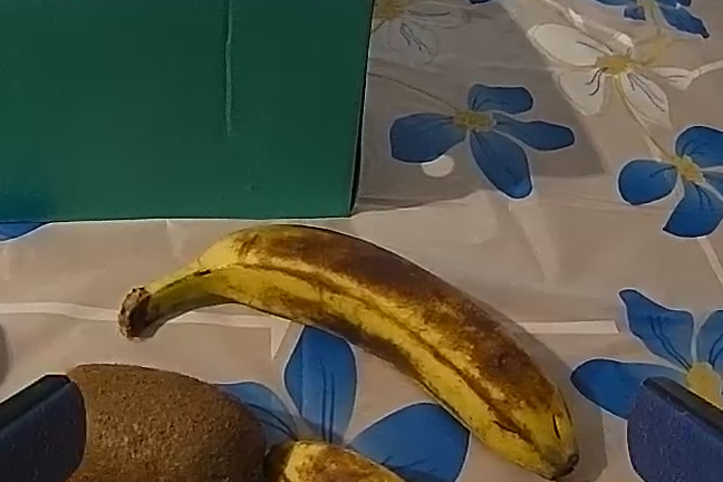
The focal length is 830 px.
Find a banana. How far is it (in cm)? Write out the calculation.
Location: (334, 281)
Edges: (185, 268), (561, 393)
Size in the image = sqrt((561 - 185)^2 + (393 - 268)^2) = 396 px
True size: about 14.4 cm
Depth = focal length * true size / size in the image = 830 * 14.4 / 396 = 30.2 cm
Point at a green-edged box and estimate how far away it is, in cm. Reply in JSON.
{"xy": [67, 29], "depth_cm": 28.6}
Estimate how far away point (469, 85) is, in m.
0.458
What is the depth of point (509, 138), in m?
0.420
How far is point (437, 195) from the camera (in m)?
0.379
